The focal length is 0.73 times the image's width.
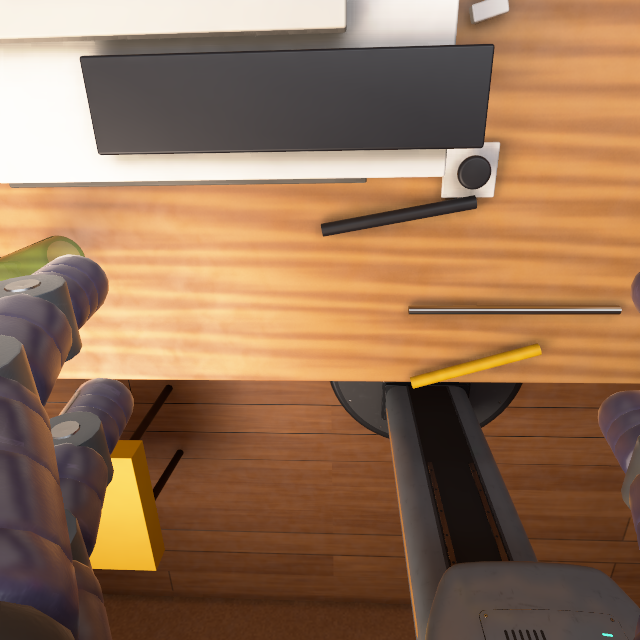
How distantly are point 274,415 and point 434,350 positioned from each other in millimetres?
1261

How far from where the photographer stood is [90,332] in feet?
2.135

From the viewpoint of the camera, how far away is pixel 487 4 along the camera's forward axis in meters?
0.467

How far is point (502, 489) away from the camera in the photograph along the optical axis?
1022 millimetres

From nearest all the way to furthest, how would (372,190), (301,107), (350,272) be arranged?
(301,107), (372,190), (350,272)

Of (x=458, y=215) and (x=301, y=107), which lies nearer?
(x=301, y=107)

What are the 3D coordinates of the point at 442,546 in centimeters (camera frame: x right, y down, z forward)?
(22.8, 42.1, 88.6)

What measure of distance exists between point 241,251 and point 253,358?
15.1 cm

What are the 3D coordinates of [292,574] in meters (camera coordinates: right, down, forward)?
(-0.124, 1.150, 2.152)

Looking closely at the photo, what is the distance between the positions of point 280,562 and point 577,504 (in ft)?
4.183

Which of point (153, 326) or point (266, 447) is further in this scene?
point (266, 447)

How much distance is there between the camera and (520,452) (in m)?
1.823

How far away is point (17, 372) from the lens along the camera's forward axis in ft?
0.275

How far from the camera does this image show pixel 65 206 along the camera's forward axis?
1.911ft

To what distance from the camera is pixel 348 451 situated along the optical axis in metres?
1.861

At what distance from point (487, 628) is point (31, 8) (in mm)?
713

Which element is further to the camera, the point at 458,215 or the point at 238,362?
the point at 238,362

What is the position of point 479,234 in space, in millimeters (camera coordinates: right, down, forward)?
(191, -103, 571)

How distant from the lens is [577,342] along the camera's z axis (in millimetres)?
621

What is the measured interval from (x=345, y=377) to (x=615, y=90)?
453 mm

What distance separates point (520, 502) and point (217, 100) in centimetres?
203.4

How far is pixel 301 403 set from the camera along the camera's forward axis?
1783 mm

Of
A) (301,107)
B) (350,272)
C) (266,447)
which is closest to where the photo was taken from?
(301,107)
